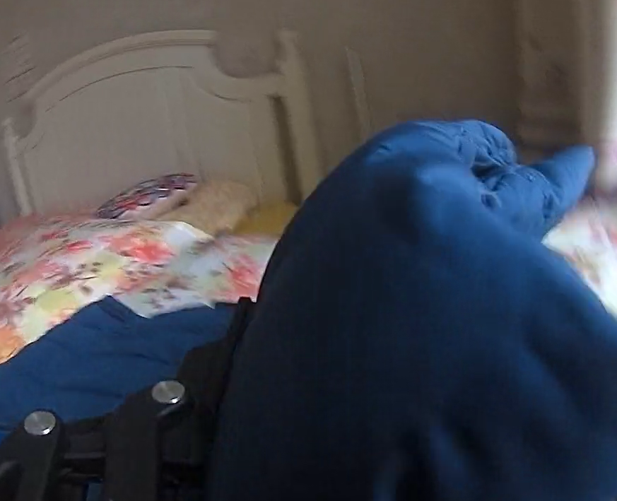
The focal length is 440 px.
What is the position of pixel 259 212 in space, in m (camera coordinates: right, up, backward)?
(-0.152, 0.118, -1.352)

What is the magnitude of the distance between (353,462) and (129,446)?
0.135 ft

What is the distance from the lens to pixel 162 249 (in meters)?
0.73

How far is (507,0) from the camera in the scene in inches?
39.92

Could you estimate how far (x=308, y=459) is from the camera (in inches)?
2.67

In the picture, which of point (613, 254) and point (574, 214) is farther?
point (574, 214)

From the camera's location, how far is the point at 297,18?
3.976 ft

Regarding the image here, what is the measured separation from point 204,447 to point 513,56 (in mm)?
1316

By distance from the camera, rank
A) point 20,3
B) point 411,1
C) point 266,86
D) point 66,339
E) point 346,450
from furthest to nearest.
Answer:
1. point 20,3
2. point 266,86
3. point 411,1
4. point 66,339
5. point 346,450

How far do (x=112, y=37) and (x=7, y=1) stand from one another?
826 mm

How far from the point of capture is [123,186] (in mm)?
1585

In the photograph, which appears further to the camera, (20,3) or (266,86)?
(20,3)

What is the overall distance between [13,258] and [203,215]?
606 millimetres

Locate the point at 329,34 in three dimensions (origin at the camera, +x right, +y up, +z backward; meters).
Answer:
(0.063, 0.648, -1.207)

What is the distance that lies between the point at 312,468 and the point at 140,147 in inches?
63.59

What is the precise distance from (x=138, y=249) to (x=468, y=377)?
716 millimetres

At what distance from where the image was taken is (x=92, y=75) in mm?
1440

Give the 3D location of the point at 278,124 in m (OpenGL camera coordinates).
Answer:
(-0.096, 0.390, -1.323)

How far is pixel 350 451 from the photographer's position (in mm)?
66

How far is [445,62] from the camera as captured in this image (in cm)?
114.5

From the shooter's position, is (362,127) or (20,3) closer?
(362,127)

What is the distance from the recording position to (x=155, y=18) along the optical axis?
1.34m

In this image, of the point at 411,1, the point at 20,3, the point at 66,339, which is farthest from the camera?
the point at 20,3
